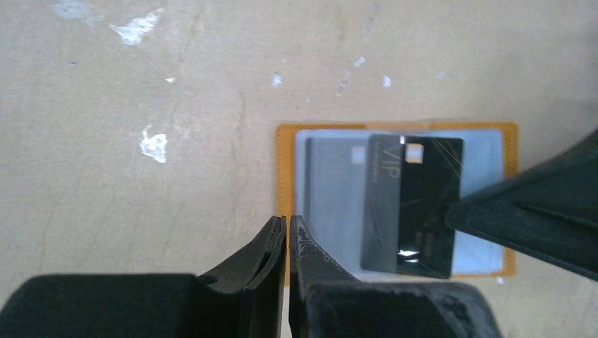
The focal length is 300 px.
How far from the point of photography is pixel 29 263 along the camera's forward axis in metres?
0.180

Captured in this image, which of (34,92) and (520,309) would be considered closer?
(34,92)

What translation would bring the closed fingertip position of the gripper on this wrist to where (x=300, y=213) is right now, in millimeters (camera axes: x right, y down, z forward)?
(5, 1, 47)

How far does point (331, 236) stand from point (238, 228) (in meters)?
0.059

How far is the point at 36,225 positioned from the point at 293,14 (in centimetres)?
20.1

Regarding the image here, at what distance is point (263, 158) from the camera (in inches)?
7.52

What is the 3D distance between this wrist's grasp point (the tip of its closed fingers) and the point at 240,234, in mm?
58

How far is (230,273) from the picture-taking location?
0.250 feet

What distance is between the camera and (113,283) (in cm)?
3.2

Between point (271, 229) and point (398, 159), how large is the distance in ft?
0.335

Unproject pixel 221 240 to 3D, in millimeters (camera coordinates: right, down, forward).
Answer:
(-52, 44, 192)

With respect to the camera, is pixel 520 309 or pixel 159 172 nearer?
pixel 159 172

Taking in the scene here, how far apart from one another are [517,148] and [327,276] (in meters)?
0.202

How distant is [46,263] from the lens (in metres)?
0.181

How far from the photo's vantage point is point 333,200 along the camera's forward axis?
189mm

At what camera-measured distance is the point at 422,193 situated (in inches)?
7.35

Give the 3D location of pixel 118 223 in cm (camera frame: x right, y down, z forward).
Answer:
(-11.3, 3.2, 18.4)

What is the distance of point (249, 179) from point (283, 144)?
0.031m

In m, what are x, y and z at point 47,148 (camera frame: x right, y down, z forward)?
(-0.151, -0.014, 0.176)

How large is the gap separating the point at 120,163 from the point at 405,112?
0.181m

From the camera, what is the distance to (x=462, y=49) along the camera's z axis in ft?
0.657

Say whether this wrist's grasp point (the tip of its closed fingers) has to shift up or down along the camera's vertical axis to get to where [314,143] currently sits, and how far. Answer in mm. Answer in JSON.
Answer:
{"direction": "up", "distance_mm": 43}

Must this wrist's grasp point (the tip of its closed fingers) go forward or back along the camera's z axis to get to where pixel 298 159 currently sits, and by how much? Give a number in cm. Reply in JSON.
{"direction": "forward", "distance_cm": 4.5}

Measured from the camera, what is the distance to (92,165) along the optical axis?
7.09 inches

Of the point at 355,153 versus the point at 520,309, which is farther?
the point at 520,309
